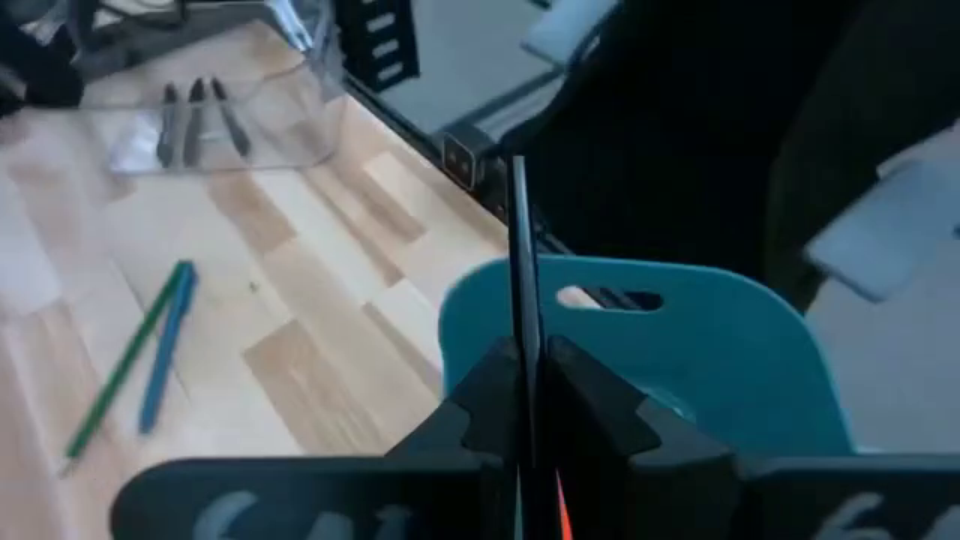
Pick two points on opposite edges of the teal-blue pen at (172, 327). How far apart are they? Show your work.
Real span ≈ 14.0 cm
Opposite edges: (143, 433), (191, 262)
Span in pixels = √((191 − 143)² + (433 − 262)²) = 178 px
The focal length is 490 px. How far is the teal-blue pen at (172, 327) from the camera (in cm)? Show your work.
Depth = focal length × real span ÷ span in pixels = 490 × 14.0 ÷ 178 = 38.5 cm
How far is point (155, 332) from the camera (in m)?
0.38
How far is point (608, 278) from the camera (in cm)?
26.6
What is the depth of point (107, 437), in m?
0.33
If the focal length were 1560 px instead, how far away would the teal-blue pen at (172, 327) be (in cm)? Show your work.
Depth = focal length × real span ÷ span in pixels = 1560 × 14.0 ÷ 178 = 122.7 cm
